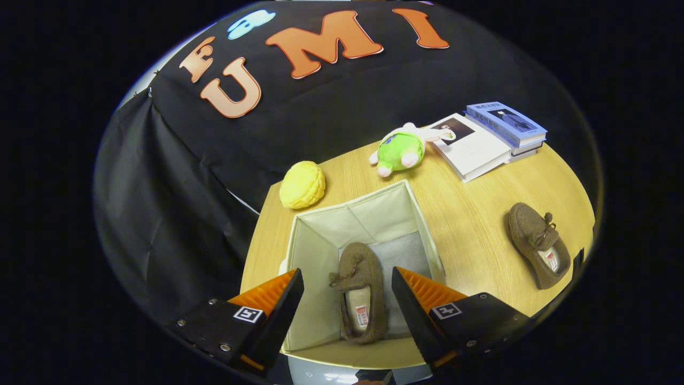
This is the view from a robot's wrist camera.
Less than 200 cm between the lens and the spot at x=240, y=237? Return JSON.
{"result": true}
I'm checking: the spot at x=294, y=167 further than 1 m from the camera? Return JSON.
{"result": false}
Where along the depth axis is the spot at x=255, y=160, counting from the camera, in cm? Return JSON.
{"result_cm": 80.0}
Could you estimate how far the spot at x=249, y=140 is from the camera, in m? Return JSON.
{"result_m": 0.706}
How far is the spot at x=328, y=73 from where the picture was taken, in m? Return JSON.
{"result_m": 0.487}
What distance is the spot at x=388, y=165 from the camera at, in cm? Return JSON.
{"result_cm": 43.6}
